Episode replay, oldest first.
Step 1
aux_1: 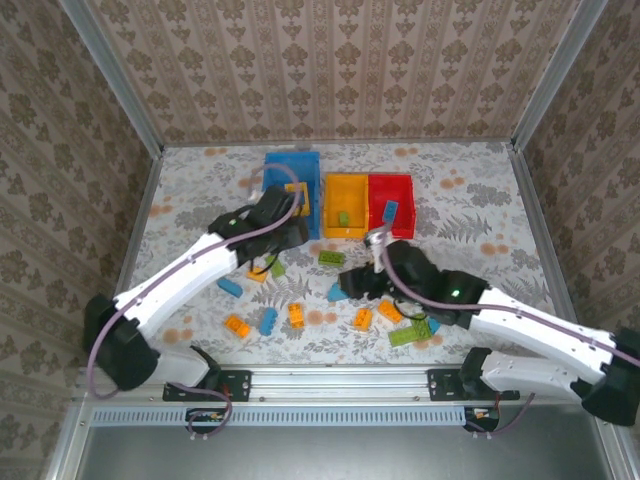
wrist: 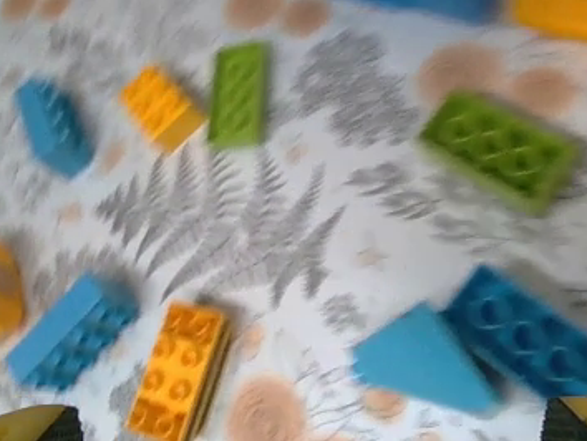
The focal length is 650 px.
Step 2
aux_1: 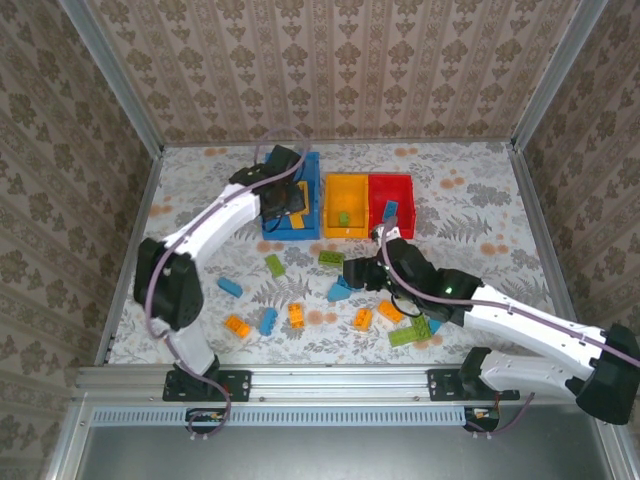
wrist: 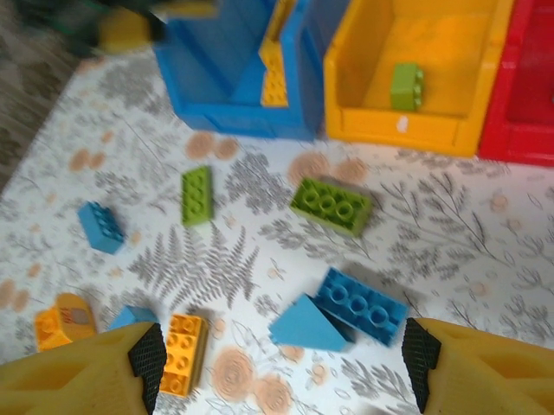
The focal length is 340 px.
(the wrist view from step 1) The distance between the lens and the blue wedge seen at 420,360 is 26cm.
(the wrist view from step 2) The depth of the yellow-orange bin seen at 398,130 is 27cm.
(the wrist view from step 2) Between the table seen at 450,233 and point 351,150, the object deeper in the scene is point 351,150.
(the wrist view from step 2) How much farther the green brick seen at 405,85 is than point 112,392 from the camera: 22cm.
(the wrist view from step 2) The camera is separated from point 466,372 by 6cm.
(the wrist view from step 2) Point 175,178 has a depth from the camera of 40cm.
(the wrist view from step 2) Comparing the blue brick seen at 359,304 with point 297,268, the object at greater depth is point 297,268.
